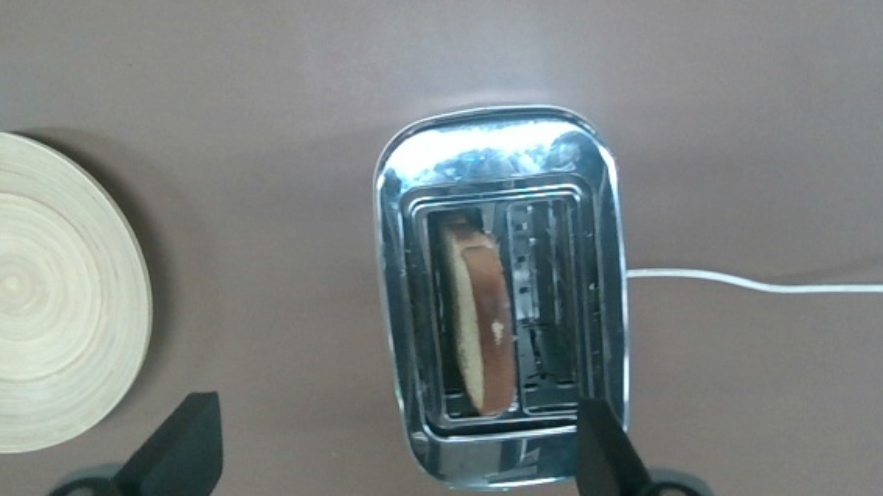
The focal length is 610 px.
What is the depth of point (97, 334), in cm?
56.5
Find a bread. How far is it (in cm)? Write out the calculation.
Pixel: (481, 301)
Edge pixels: (469, 224), (495, 414)
Size in pixels = √((495 - 469)² + (414 - 224)²) = 192 px
Actual size ≈ 11.3 cm
Distance from the camera = focal length · actual size / size in pixels = 610 · 11.3 / 192 = 35.9 cm
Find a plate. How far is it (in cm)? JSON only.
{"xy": [44, 270], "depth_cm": 57.0}
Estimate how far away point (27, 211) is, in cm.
55.8
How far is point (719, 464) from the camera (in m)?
0.58
